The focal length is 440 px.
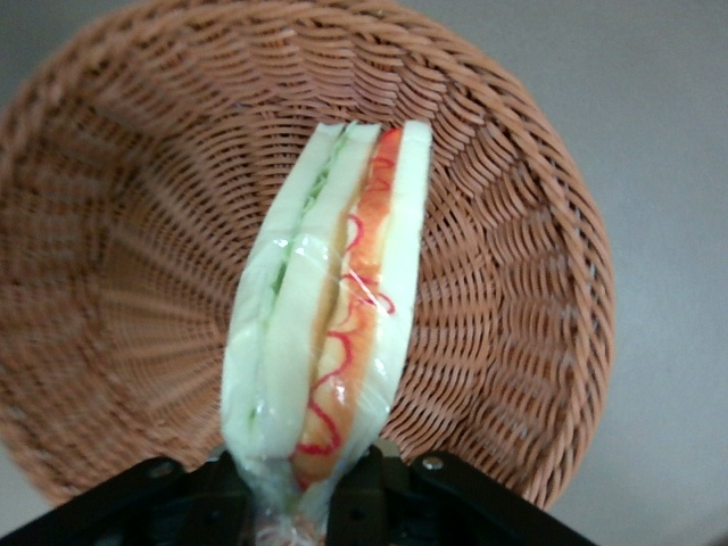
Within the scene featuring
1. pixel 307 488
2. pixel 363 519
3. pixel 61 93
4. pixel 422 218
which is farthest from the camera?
pixel 61 93

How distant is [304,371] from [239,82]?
0.151m

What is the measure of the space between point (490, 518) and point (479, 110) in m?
0.142

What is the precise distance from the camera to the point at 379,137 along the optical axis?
14.9 centimetres

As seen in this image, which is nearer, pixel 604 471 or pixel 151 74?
pixel 151 74

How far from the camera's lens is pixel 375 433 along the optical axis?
0.115m

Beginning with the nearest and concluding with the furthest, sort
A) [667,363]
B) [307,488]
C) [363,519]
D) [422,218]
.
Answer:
[363,519], [307,488], [422,218], [667,363]

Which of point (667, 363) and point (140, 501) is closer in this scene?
point (140, 501)

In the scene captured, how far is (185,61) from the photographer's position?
0.614 ft

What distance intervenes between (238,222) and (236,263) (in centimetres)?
2.2

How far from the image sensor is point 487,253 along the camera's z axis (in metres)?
0.220

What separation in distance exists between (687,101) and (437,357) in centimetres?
17.6

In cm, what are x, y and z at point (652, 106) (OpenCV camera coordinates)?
(14.0, -8.5, 21.6)

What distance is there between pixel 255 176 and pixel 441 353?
132 millimetres

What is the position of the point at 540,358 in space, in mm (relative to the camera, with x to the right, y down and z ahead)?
(80, 37, 204)

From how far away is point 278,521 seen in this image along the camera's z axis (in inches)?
4.24

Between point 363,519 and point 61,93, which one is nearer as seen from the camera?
point 363,519

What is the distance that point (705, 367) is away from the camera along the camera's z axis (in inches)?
9.51

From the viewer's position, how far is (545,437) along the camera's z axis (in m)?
0.199

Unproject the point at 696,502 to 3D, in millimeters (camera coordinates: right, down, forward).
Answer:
(193, 131, 258)

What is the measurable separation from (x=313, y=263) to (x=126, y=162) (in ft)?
0.506

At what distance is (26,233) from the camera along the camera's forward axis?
207 millimetres

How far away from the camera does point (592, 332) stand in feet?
0.603
